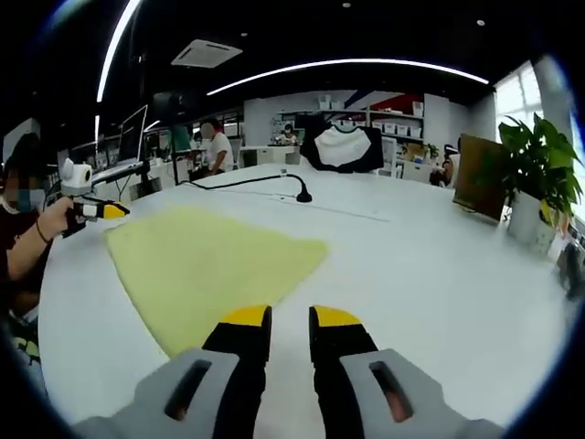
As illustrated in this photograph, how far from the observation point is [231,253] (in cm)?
24.6

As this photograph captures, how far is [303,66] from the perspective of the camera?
10.040 ft

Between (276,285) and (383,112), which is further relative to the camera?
(383,112)

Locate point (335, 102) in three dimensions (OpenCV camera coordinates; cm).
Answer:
(127.1, -326.2, 463.0)

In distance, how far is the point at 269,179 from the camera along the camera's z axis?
0.705 meters

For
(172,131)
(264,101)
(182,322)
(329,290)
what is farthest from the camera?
(264,101)

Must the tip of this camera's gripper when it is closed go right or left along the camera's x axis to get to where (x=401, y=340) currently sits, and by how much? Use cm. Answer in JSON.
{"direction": "right", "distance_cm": 8.3}

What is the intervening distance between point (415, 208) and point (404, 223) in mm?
129

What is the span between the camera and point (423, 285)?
0.178 meters

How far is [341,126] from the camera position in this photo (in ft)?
3.339

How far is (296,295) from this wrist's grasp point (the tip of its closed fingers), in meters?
0.059

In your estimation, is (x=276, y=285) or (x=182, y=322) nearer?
(x=182, y=322)

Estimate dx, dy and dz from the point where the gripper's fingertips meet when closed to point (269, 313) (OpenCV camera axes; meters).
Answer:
(-0.023, -0.004, -0.032)

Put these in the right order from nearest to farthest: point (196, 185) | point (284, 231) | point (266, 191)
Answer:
point (284, 231)
point (266, 191)
point (196, 185)

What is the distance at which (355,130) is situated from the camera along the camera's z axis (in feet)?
3.188

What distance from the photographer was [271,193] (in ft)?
1.713

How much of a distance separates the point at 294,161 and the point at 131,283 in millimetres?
4092

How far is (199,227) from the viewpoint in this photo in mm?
319

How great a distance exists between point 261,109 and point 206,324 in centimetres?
681.1

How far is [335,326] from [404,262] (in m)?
0.193

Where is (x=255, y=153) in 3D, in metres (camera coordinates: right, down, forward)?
(-0.678, -1.256, 3.515)

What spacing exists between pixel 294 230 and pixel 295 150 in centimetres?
400.2

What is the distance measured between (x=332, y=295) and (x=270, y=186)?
48.0 cm

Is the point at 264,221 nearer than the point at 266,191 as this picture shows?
Yes

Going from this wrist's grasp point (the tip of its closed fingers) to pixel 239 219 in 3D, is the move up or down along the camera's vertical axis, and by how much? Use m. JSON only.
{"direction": "up", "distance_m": 0.053}

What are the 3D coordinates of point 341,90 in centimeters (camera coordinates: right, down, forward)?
(143.0, -363.5, 444.0)

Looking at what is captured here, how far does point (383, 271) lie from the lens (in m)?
0.212
